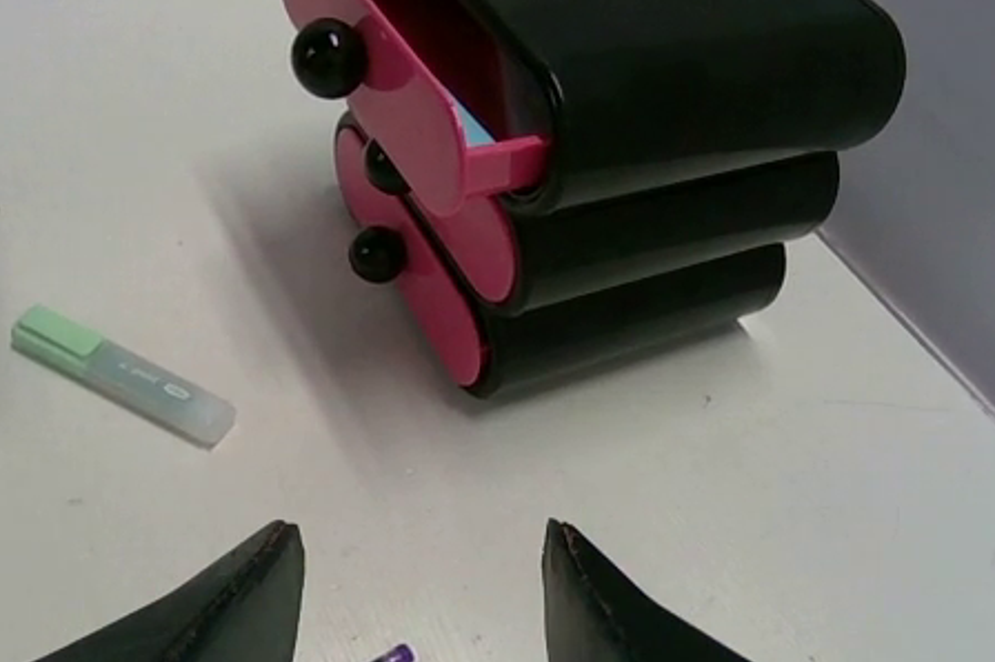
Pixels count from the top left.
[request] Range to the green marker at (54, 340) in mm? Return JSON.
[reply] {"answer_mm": 416}
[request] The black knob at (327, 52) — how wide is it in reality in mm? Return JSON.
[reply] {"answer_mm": 30}
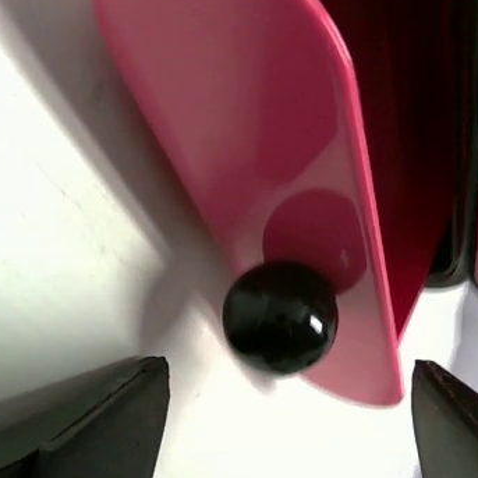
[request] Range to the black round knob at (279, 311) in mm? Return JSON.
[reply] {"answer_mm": 133}
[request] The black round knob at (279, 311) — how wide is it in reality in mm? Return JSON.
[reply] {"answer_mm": 29}
